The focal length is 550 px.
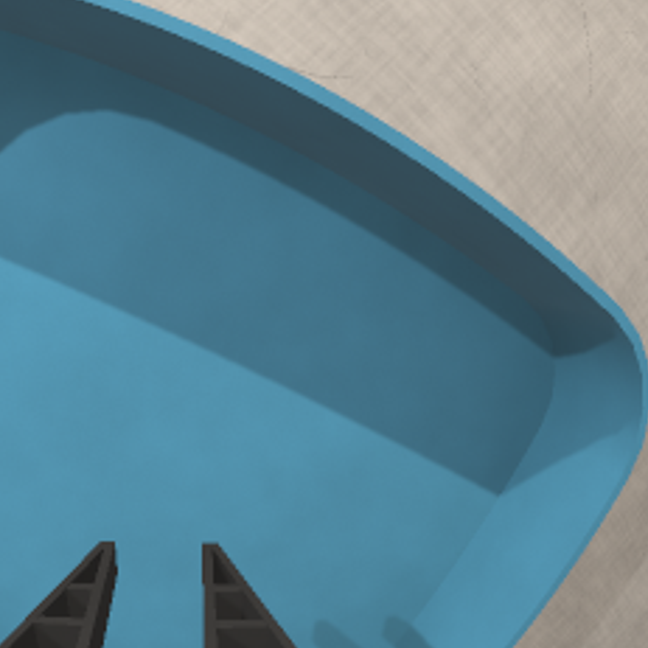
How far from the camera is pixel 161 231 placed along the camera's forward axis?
17.1 centimetres

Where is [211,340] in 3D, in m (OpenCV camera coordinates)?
(-0.037, 0.005, 0.180)

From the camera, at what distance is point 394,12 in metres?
0.184

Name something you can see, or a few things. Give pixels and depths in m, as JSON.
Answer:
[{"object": "bin", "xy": [119, 360], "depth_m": 0.173}]

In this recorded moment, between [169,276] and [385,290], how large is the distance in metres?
0.074

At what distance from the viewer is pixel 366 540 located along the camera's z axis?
206 millimetres

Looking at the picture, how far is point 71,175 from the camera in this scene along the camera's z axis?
161mm

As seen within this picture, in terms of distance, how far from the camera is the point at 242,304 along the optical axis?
0.181 meters

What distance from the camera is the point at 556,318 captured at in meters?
0.199

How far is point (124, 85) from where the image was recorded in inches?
6.36

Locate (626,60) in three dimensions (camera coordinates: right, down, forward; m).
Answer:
(0.145, -0.127, 0.214)

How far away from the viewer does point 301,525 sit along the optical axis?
0.198 meters
